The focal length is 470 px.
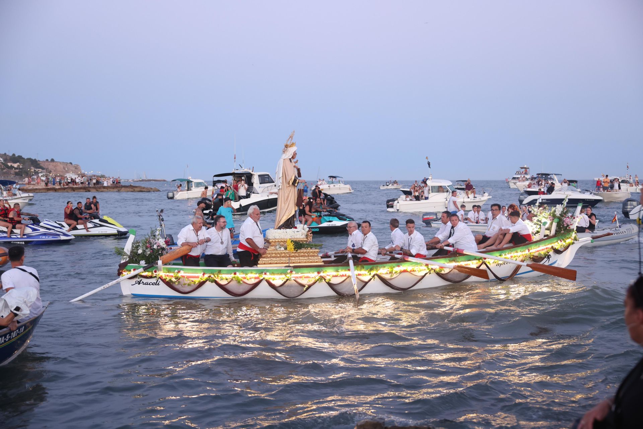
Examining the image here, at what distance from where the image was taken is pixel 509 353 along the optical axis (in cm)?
830

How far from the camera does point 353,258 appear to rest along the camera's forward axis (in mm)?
12641

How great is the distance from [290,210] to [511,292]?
6220 mm

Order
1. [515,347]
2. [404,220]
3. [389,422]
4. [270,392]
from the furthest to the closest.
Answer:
[404,220], [515,347], [270,392], [389,422]

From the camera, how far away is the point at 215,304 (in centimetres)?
1134

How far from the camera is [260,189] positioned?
128 ft

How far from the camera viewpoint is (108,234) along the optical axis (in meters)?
23.6

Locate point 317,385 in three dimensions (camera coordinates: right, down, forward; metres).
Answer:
(-0.06, 2.54, 7.04)

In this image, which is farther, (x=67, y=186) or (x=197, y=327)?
(x=67, y=186)

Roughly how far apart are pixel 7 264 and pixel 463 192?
105ft

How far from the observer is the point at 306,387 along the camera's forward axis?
698 centimetres

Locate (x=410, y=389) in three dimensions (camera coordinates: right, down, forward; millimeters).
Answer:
(1280, 2531, 6859)

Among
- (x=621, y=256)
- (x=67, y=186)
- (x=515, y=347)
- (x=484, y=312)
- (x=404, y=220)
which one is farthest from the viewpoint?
(x=67, y=186)

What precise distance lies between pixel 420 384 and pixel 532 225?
30.7ft

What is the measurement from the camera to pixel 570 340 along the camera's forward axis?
902 cm

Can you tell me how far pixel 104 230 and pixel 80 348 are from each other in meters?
16.1

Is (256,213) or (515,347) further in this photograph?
(256,213)

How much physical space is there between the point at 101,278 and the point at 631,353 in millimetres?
13955

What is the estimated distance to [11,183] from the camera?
38.9 metres

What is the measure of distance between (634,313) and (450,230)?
10128 millimetres

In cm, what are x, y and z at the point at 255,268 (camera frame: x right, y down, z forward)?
(-155, 125, 1112)

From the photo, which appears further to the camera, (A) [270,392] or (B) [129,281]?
(B) [129,281]

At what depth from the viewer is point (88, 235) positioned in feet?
76.1
